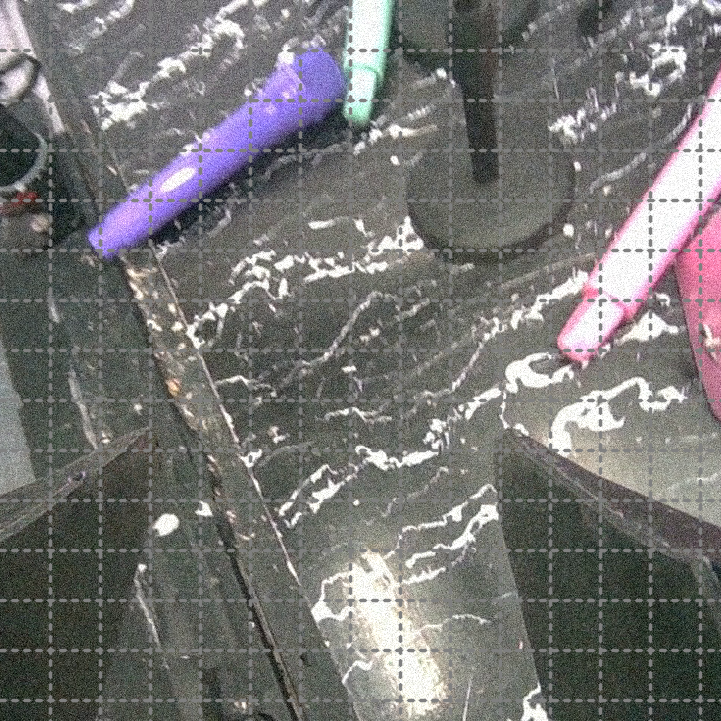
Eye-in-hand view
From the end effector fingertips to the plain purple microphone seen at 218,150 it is 0.360 meters.
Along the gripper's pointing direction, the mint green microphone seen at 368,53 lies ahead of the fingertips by 0.381 meters.
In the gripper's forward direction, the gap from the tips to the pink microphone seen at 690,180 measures 0.210 meters.
